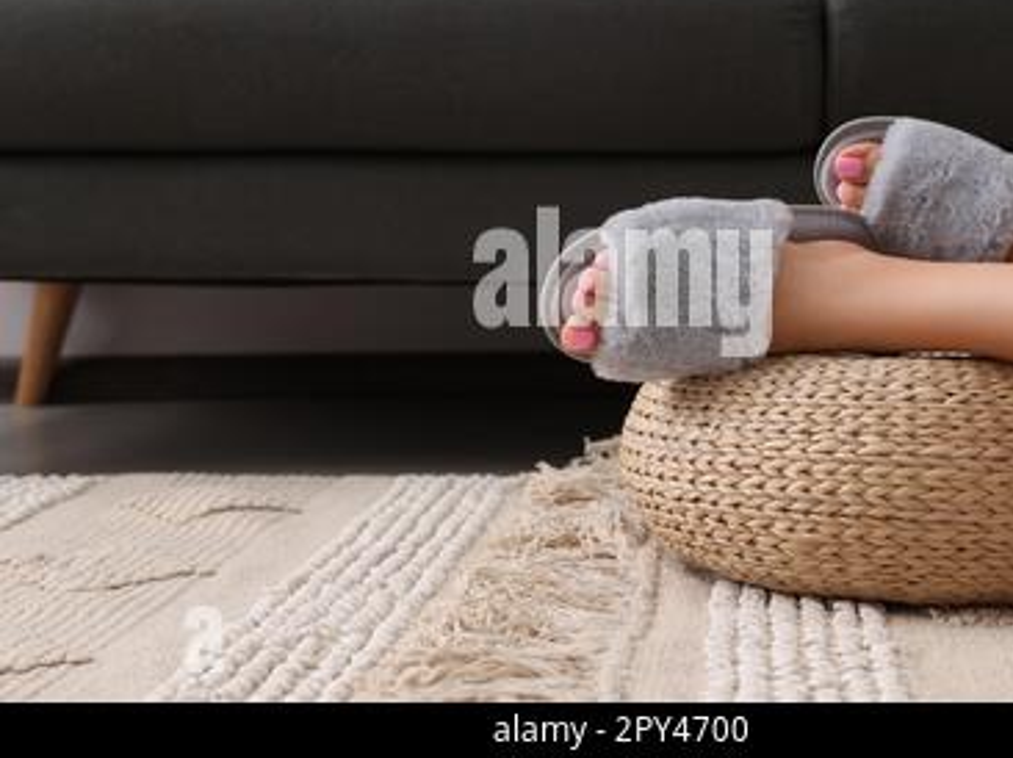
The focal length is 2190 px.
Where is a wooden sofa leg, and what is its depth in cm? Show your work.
Pixel: (45, 338)
Endpoints: (26, 405), (62, 283)
Size in pixels = √((62 - 26)² + (405 - 283)²) = 127 px
True size ≈ 14.6 cm
Distance = focal length × true size / size in pixels = 2190 × 14.6 / 127 = 251.8 cm
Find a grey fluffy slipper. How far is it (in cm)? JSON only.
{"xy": [978, 195], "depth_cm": 144.2}
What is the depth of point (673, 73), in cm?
186.3
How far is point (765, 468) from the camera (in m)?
1.35
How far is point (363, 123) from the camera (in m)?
1.85
